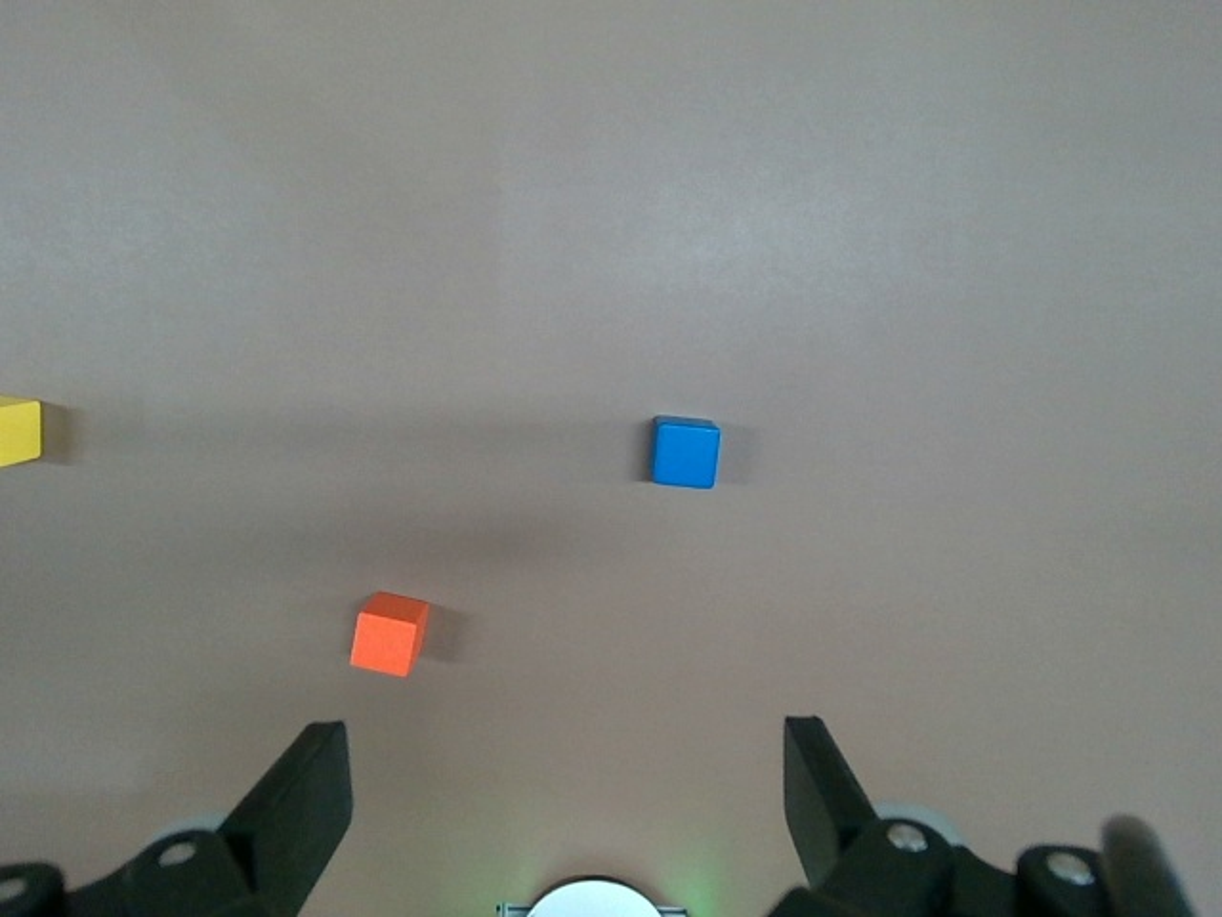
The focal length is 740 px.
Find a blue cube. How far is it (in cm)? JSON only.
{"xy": [686, 453], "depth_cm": 58.9}
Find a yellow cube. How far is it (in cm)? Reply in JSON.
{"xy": [16, 430], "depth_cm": 59.8}
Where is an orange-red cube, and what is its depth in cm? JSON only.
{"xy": [386, 633], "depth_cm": 62.0}
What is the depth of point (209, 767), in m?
0.70
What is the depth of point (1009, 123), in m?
0.59
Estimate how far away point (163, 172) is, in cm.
59.0
